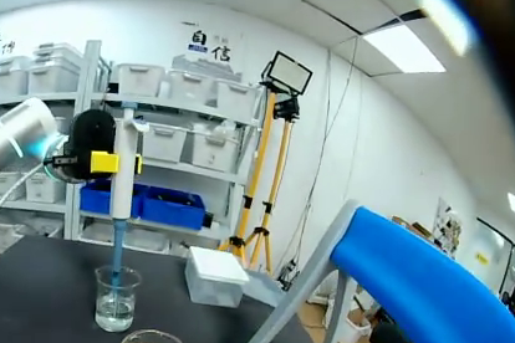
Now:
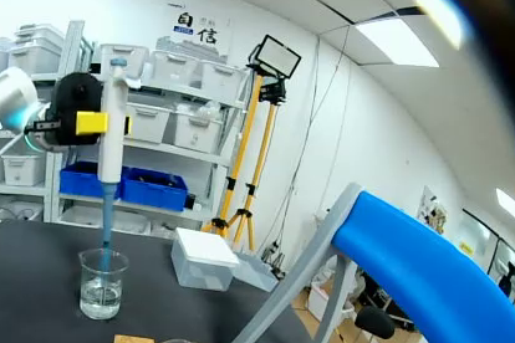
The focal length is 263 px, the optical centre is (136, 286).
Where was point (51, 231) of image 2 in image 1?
[70, 248]
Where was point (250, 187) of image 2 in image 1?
[267, 205]
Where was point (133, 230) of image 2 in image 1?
[152, 248]
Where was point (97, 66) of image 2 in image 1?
[115, 85]
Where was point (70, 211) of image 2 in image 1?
[90, 228]
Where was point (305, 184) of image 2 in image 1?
[321, 201]
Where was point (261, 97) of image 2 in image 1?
[276, 114]
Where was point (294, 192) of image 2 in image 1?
[310, 209]
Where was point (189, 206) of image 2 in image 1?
[207, 225]
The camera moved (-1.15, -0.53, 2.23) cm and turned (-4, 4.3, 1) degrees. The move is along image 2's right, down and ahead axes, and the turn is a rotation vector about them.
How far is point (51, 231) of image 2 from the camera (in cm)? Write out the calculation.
In image 1: (70, 248)
Lens distortion: small
With the camera's turn undone = (70, 248) rotated by (4, -4.3, -1) degrees = (47, 229)
Parallax in x = 47 - 51 = -4 px, too small to triangulate
Estimated depth: about 59.0 cm
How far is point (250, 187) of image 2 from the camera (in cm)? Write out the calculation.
In image 1: (267, 205)
Lens distortion: too large to triangulate
Estimated depth: about 165.8 cm
